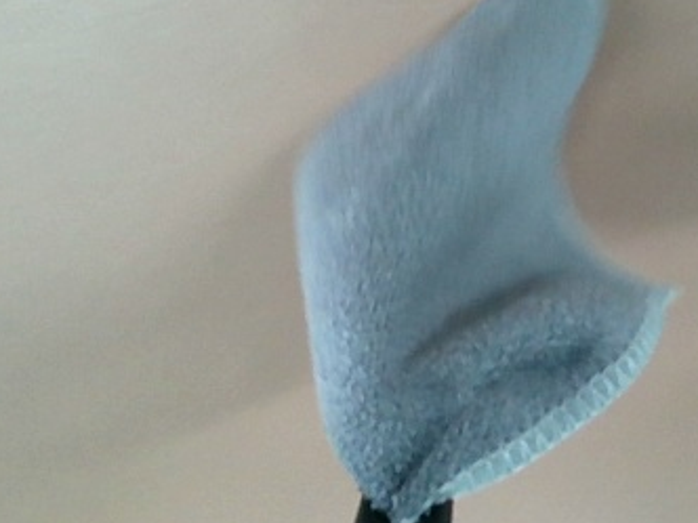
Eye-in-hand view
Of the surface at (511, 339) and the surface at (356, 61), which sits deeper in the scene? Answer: the surface at (356, 61)
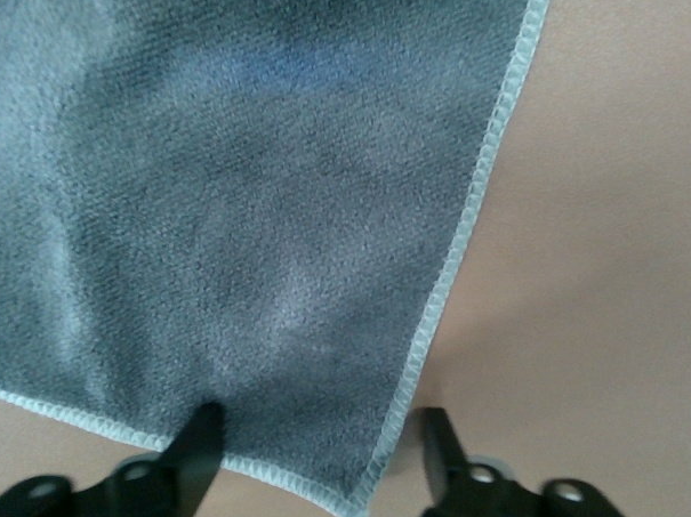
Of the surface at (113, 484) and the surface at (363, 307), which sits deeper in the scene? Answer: the surface at (363, 307)
